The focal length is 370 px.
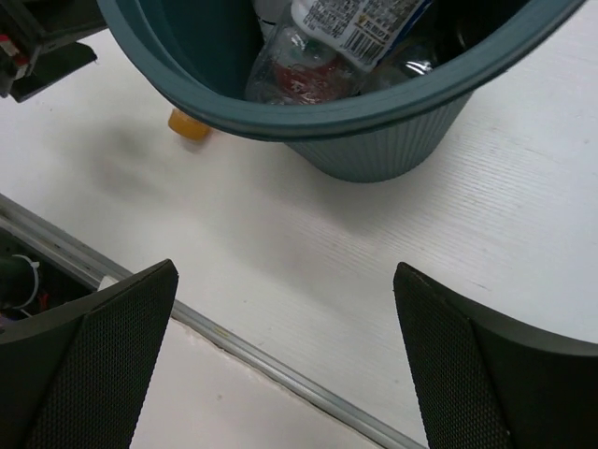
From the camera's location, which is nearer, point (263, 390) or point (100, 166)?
point (263, 390)

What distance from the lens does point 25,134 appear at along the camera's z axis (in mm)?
494

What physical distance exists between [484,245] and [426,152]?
0.341 feet

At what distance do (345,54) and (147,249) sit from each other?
32.8 cm

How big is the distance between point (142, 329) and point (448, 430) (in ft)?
0.32

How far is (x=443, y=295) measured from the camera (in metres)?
0.11

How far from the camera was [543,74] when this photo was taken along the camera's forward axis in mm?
338

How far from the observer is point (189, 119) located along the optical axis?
39.2 cm

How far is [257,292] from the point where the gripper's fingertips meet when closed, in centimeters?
24.8

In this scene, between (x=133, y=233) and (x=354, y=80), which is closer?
(x=354, y=80)

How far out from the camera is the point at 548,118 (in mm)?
333

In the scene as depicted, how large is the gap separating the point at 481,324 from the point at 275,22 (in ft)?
0.74

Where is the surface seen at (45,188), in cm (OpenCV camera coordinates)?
(-33.5, -5.5, 47.7)

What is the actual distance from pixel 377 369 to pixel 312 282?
0.339 feet

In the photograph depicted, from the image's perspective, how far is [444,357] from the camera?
99 mm

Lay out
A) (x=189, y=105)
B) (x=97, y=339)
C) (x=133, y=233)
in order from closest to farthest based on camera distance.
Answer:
(x=97, y=339) < (x=189, y=105) < (x=133, y=233)

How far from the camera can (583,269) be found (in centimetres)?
31.4

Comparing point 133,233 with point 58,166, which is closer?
point 133,233

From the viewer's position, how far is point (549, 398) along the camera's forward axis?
0.190ft

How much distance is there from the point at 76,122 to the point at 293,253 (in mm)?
343

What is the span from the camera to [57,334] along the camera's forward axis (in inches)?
3.12

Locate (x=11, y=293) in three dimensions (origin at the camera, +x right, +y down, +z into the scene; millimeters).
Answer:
(-329, 72, 413)

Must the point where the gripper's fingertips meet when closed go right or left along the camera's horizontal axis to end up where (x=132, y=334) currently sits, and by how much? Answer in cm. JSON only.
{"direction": "left", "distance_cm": 4.6}

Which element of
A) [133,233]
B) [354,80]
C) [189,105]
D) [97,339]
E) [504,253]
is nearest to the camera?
[97,339]

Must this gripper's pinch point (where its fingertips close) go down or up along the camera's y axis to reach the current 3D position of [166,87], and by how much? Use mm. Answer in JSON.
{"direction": "up", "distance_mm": 74}

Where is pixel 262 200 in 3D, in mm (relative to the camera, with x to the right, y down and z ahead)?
(-40, -32, 397)

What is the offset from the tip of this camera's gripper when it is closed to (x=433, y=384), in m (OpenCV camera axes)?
(0.046, 0.029, -0.042)
